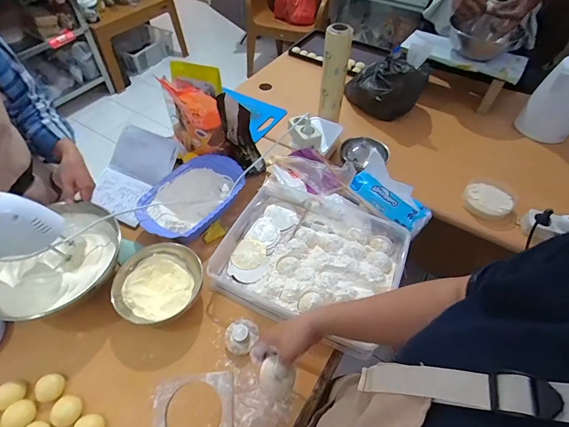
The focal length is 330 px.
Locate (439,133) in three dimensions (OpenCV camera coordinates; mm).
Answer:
(499, -257, 1063)

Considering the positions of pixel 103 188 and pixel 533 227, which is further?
pixel 103 188

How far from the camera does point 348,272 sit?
684 millimetres

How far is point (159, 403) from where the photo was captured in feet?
1.505

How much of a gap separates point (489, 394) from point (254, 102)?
41.77 inches

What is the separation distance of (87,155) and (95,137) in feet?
0.469

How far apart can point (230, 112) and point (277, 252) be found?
0.370 m

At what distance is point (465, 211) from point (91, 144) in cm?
214.7

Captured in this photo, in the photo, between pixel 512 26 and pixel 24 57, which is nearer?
pixel 512 26

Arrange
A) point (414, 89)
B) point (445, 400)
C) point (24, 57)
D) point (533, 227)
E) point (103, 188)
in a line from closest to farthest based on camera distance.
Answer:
point (445, 400)
point (533, 227)
point (103, 188)
point (414, 89)
point (24, 57)

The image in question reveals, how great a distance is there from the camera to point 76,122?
2.171m

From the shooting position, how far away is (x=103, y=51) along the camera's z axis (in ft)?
7.440

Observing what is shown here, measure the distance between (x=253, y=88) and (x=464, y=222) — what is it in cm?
82.9

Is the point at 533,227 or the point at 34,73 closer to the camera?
the point at 533,227

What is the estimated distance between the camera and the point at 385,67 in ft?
3.424

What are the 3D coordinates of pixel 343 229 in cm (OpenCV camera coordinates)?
(13.7, 3.7, 77.3)

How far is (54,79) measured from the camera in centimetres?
211.5

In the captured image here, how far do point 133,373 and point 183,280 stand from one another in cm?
18.7

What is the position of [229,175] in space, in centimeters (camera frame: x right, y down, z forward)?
(-14.2, -9.9, 85.7)

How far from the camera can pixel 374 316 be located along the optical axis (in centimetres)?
46.6

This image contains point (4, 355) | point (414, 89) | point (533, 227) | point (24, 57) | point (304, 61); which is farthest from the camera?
point (24, 57)

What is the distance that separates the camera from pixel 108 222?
718 millimetres

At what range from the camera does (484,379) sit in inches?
8.30
